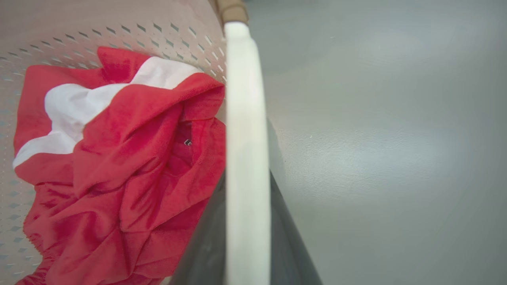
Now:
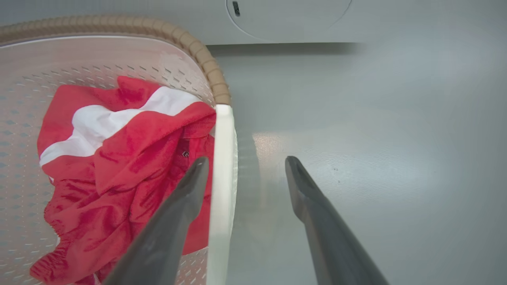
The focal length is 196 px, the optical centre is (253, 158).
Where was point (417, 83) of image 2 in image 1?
[435, 46]
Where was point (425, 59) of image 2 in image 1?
[440, 20]
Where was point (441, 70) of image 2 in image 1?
[461, 29]
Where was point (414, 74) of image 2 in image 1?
[431, 36]
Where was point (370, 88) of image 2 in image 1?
[382, 57]
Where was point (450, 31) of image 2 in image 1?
out of view
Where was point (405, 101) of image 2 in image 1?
[425, 68]
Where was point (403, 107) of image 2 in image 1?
[423, 74]
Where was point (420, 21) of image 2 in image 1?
out of view
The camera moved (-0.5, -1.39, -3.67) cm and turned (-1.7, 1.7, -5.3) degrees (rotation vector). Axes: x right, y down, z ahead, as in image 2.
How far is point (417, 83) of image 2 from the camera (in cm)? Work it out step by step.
In image 1: (435, 46)
Lens distortion: too large to triangulate
Depth ≈ 24.3 cm
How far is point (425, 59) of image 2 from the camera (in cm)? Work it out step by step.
In image 1: (440, 20)
Lens distortion: too large to triangulate
Depth ≈ 24.4 cm
